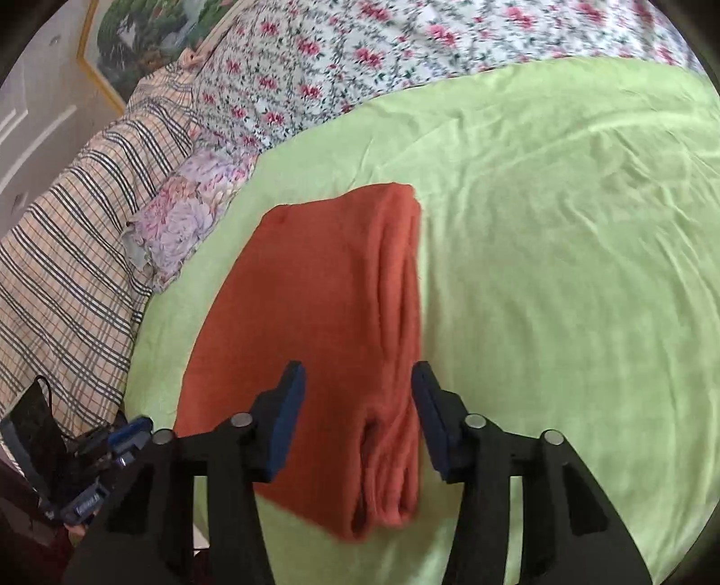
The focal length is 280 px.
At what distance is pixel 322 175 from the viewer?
0.425 meters

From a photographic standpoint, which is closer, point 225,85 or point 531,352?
point 531,352

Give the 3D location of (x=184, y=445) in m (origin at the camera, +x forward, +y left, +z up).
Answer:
(0.065, 0.054, -0.046)

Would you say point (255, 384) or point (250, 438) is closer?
point (250, 438)

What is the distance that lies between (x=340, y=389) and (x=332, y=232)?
156 millimetres

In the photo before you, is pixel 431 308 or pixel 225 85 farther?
pixel 225 85

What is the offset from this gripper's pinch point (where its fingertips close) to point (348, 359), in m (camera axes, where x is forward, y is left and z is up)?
(0.034, 0.006, -0.001)

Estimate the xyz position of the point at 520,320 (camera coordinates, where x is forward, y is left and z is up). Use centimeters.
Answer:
(14.3, -9.6, -1.4)

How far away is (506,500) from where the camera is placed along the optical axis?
0.146 ft

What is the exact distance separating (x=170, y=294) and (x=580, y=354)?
27.47 inches

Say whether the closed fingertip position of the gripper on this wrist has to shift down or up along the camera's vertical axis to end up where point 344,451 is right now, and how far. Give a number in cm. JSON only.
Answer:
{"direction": "down", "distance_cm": 4.5}

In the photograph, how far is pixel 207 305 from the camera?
39.8 centimetres

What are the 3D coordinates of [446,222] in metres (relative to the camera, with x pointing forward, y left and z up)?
(0.250, -0.086, 0.072)

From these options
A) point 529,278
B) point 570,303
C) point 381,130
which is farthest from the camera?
point 381,130

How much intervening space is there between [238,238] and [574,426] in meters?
0.541

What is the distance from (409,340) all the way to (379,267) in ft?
0.191

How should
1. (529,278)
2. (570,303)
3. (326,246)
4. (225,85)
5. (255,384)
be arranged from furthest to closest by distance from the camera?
1. (225,85)
2. (326,246)
3. (255,384)
4. (529,278)
5. (570,303)

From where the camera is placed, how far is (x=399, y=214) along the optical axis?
0.212 m

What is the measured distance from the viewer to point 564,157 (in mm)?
190

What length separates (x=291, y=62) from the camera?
15.46 inches

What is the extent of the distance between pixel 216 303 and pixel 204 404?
0.118m

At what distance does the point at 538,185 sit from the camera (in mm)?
198

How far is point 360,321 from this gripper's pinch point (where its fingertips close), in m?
0.052

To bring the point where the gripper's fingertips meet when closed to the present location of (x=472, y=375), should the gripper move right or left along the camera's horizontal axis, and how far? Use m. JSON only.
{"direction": "right", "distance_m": 0.064}

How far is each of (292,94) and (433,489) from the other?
2.164ft

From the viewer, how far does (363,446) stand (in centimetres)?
12.7

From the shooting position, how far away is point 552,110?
0.706 ft
